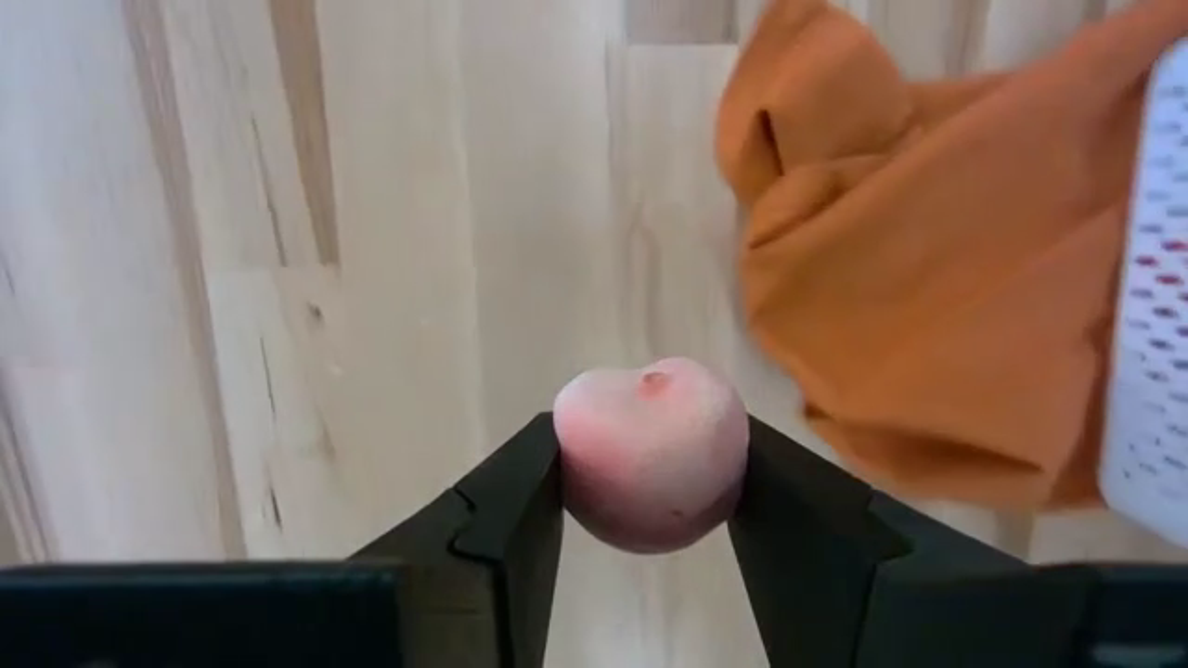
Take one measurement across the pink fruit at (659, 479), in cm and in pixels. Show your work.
True size ~ 2.8 cm
Edge pixels: (642, 368), (670, 549)
Size in the image = sqrt((670 - 642)**2 + (549 - 368)**2) = 183 px
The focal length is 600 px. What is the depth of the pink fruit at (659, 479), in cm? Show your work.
Distance = focal length * true size / size in the image = 600 * 2.8 / 183 = 9.2 cm
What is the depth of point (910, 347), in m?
0.20
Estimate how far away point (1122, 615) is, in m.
0.04
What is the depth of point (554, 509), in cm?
8.7
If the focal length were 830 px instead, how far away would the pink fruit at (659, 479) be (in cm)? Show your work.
Distance = focal length * true size / size in the image = 830 * 2.8 / 183 = 12.7 cm
